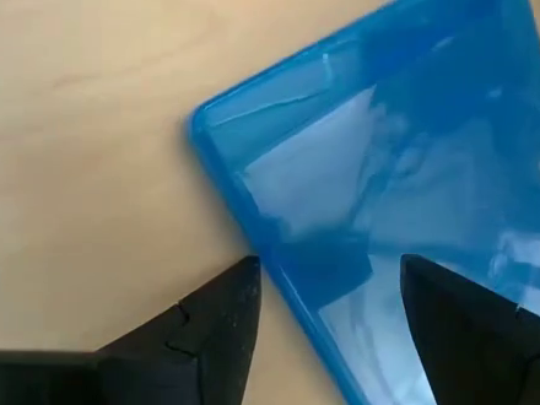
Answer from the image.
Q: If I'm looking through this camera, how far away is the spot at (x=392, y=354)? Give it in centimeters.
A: 14.1
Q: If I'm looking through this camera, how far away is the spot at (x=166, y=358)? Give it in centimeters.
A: 5.6
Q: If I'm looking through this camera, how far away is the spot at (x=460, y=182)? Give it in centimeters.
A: 15.3
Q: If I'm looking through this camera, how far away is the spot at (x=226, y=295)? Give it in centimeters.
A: 7.9
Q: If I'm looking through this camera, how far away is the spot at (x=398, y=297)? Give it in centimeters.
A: 14.1
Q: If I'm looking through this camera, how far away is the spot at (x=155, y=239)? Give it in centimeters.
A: 10.2
